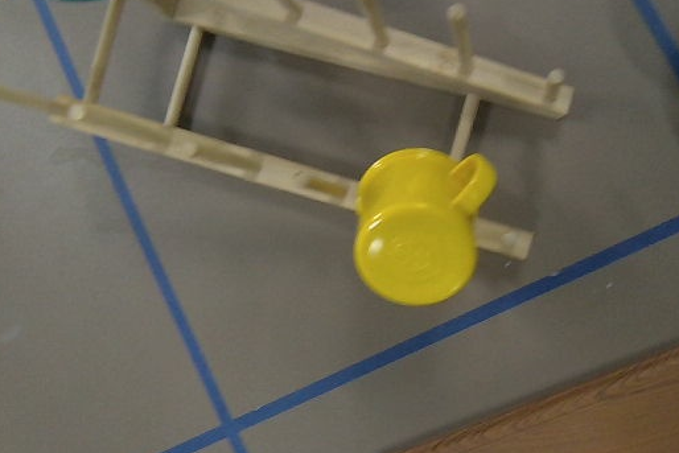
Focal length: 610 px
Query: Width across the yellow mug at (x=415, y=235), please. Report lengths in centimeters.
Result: about 6.4 cm
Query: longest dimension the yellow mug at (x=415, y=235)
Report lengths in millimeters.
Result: about 94 mm
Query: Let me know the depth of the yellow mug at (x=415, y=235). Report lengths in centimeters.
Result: about 32.4 cm
